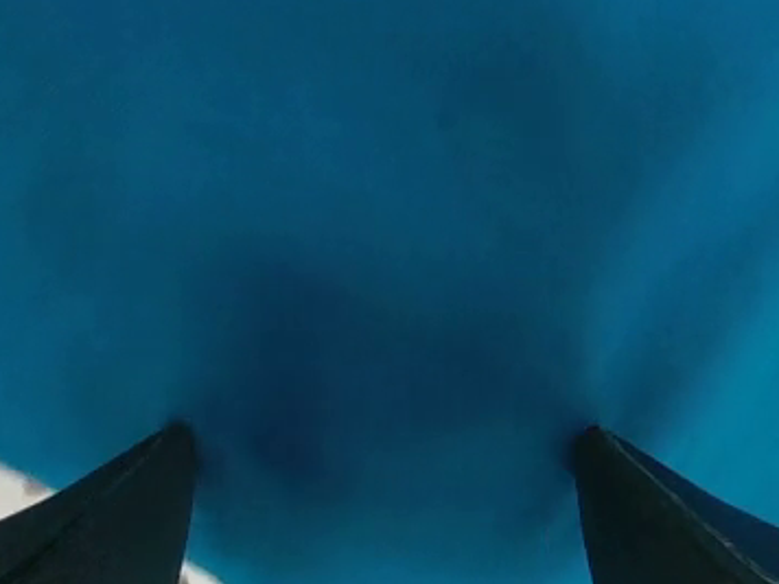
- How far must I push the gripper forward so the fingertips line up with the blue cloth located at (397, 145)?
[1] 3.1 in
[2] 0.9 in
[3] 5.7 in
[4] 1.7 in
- 2
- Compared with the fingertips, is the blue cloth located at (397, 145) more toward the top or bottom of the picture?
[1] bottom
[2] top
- 2
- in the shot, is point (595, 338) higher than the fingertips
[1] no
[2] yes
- 2
